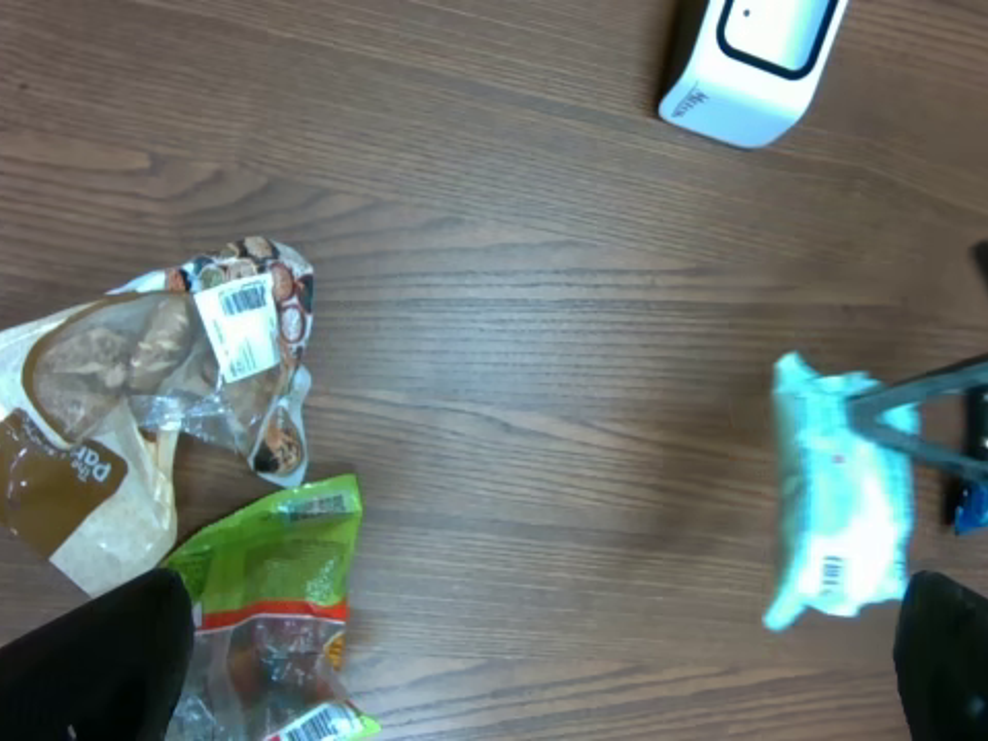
Q: Work out how far the gripper fingertips are from the packet located at (849, 486).
A: approx. 27.0 centimetres
